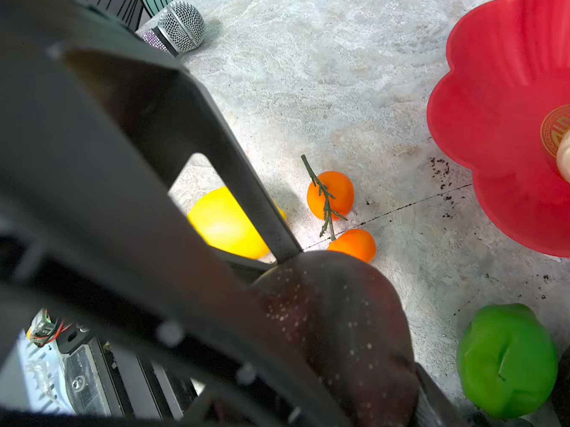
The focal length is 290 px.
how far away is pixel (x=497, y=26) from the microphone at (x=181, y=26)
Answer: 34.9 cm
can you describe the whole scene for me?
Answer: a dark robot gripper takes up much of the left and bottom of the view, over a mottled grey surface with a thin crack and some dark crumbs. near it are two small round orange things with a green stem and a smooth yellow object partly hidden behind the gripper. a red scalloped dish and a green pepper-like object sit on the right, with a microphone near the top and some electronics-looking parts at the lower left.
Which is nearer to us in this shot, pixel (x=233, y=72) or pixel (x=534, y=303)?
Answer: Pixel (x=534, y=303)
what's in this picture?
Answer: a dark gripper reaches over a grey stone-like surface with small orange fruits or tomatoes on a stem, a yellow object, a green pepper-like item, a red scalloped dish and a microphone.
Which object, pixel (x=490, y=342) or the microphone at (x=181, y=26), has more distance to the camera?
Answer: The microphone at (x=181, y=26)
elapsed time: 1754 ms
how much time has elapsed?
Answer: 1754 ms have elapsed.
